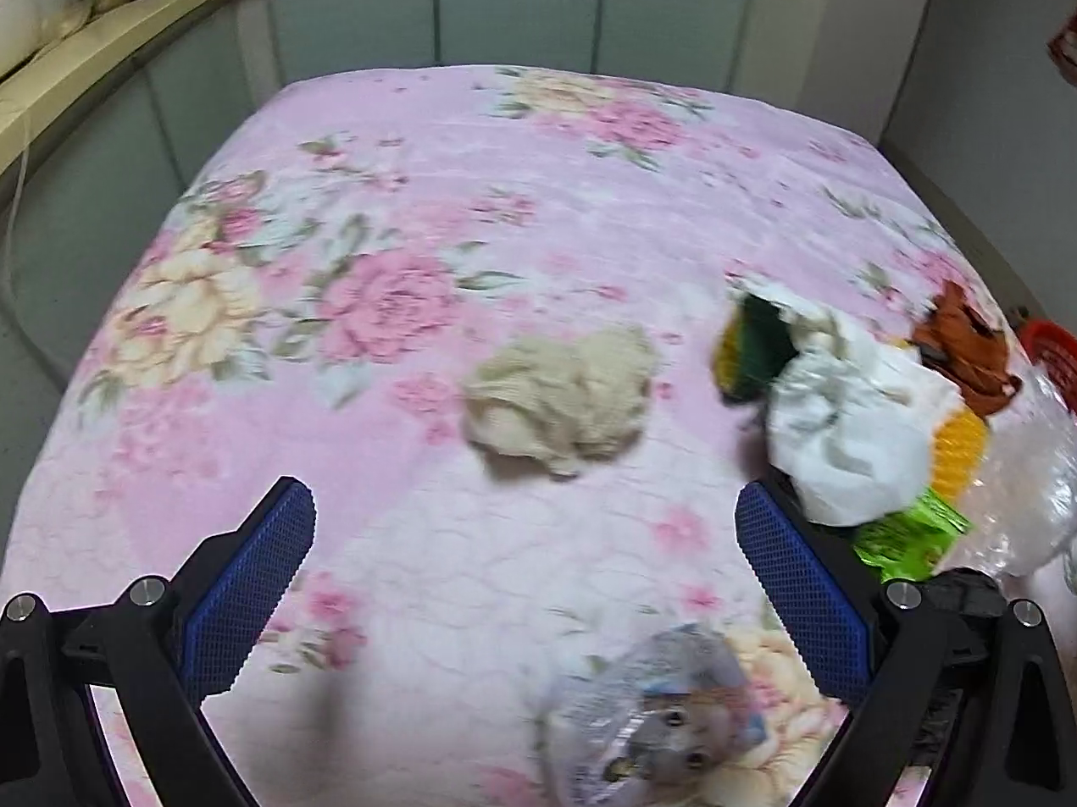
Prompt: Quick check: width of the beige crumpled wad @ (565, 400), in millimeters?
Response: A gripper closing on the beige crumpled wad @ (565, 400) needs an opening of about 76mm.

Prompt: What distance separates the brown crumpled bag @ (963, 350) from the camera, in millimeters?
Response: The depth at the brown crumpled bag @ (963, 350) is 217mm.

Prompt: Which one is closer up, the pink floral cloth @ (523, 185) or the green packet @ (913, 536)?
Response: When the pink floral cloth @ (523, 185) and the green packet @ (913, 536) are compared by distance to the camera, the closer is the green packet.

